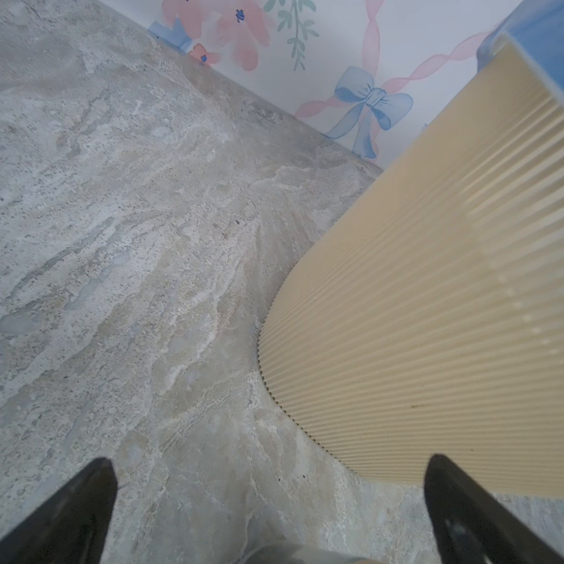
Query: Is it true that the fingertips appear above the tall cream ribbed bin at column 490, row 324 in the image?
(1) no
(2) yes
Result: 1
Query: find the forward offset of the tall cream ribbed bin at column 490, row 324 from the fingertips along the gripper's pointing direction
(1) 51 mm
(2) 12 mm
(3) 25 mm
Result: 1
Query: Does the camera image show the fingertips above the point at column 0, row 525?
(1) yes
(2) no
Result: 1
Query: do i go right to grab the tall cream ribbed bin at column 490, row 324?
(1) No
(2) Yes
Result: 2
